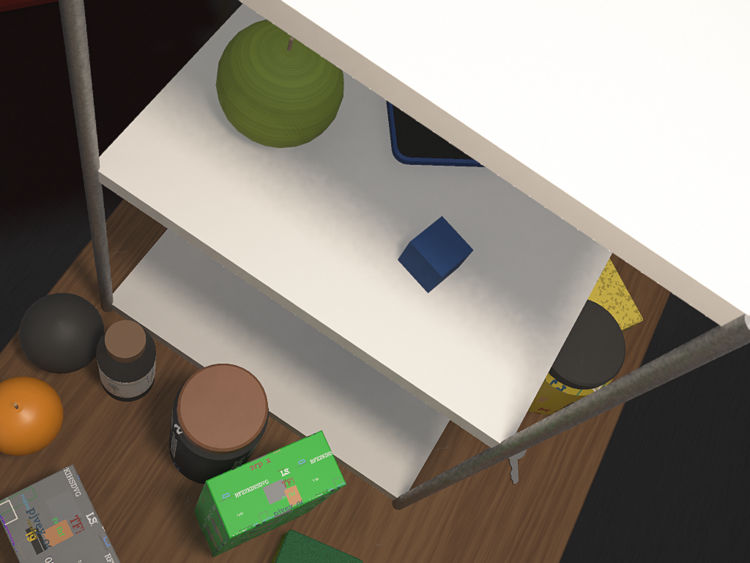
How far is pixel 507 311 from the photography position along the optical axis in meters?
0.576

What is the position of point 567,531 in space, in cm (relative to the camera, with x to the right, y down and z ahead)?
(17.6, 22.8, 80.5)

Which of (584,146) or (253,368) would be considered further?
(253,368)

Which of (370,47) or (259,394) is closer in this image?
(370,47)

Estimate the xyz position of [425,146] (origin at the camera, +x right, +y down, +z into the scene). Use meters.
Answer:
(0.034, -0.091, 0.597)

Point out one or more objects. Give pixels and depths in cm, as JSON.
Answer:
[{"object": "box", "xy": [266, 492], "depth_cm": 59.1}, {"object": "bottle", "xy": [127, 361], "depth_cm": 66.7}]

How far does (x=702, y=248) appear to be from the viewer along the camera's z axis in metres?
0.326

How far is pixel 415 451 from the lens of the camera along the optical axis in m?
0.783

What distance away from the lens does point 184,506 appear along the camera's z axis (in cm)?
73.4

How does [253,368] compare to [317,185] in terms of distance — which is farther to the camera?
[253,368]

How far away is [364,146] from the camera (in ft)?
1.954

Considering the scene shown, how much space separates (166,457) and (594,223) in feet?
1.706

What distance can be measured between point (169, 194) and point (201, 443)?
0.180 metres

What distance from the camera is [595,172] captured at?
0.327 m

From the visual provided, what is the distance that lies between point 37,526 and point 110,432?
12.2 cm

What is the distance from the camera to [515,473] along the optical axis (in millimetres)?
809

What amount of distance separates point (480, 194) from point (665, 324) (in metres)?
1.220

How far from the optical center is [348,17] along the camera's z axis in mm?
326
